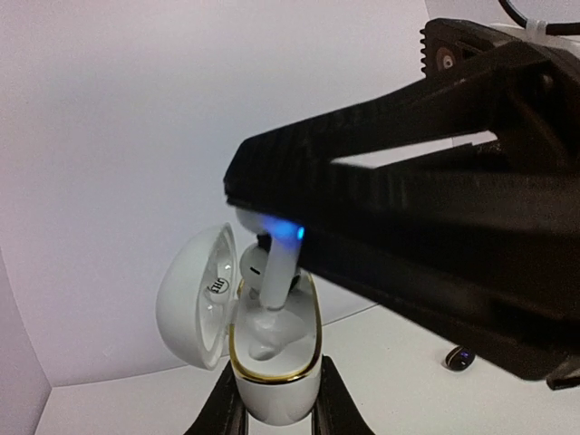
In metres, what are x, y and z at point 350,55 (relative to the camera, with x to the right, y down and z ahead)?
(0.159, -0.362, 0.641)

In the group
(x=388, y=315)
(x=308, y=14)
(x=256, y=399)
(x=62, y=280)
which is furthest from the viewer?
(x=388, y=315)

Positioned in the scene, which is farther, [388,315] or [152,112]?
[388,315]

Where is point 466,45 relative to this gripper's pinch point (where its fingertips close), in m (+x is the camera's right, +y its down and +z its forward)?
(0.073, -0.118, 0.001)

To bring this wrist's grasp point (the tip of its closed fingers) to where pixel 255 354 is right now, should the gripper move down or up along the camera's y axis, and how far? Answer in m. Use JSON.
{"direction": "up", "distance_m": 0.021}

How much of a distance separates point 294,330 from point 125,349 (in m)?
0.60

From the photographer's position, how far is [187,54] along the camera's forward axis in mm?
505

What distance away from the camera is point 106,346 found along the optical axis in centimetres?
50.2

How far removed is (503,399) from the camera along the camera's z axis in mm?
315

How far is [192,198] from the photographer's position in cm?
54.5

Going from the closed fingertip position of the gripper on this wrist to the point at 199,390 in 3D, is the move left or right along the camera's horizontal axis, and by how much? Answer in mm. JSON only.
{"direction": "left", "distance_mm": 144}

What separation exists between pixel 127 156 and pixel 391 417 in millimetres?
595

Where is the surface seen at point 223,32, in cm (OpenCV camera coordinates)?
(-11.3, -34.9, 52.4)

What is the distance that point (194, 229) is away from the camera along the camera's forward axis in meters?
0.55

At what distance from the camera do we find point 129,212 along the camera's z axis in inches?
19.79

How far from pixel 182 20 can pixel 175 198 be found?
342 mm

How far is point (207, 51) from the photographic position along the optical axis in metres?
0.52

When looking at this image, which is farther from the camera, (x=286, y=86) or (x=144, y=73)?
(x=286, y=86)

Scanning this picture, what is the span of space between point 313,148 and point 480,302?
0.04 meters

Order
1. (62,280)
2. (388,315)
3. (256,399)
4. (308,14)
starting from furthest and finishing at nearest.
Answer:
(388,315) > (308,14) > (62,280) > (256,399)

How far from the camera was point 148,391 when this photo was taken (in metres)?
0.47

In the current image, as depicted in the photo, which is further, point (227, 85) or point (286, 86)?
point (286, 86)

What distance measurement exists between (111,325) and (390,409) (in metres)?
0.51

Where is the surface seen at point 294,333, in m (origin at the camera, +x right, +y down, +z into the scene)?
(0.003, 0.029, 0.069)

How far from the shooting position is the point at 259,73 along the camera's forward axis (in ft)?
1.85

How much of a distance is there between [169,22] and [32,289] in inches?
22.30

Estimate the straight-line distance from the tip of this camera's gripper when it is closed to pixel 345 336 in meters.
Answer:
0.56
